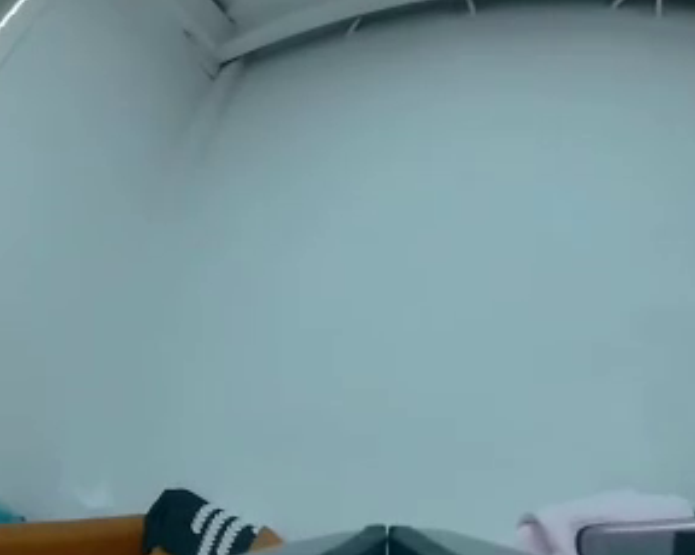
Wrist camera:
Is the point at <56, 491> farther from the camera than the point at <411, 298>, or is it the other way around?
point at <56, 491>
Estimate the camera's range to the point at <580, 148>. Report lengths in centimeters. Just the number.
94.3
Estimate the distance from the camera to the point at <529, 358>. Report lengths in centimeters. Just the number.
77.0
